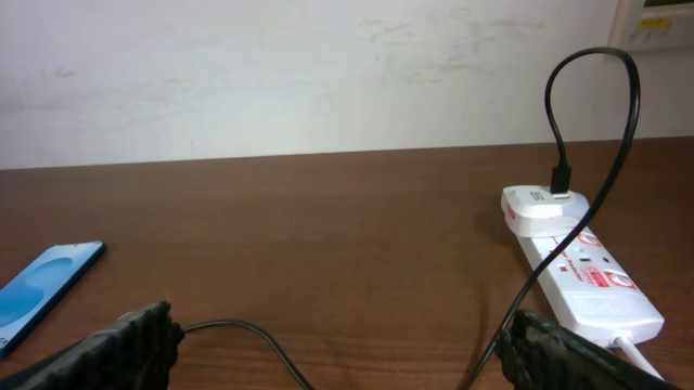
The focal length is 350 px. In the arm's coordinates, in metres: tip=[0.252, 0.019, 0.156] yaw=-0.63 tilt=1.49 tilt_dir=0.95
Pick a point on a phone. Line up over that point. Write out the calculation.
Phone: at (33, 293)
Spot straight below the gripper: below the image
Offset right in the image ≈ -0.340 m
Offset up in the image ≈ 0.195 m
Image right, in the arm's axes = (cos(yaw), sin(yaw)) = (cos(-0.63), sin(-0.63)) = (0.808, -0.589)
Image up, in the arm's axes = (-sin(yaw), cos(yaw)) = (0.589, 0.808)
Move = offset right * image right + offset up * image up = -0.340 * (0.808, -0.589) + 0.195 * (0.589, 0.808) = (-0.160, 0.358) m
Target = tip + move = (0.252, 0.019) + (-0.160, 0.358) = (0.092, 0.377) m
Distance to move = sqrt((-0.160)^2 + 0.358^2) = 0.392 m
Lined up to begin with (within 0.02 m)? 0.392 >= 0.02, so no
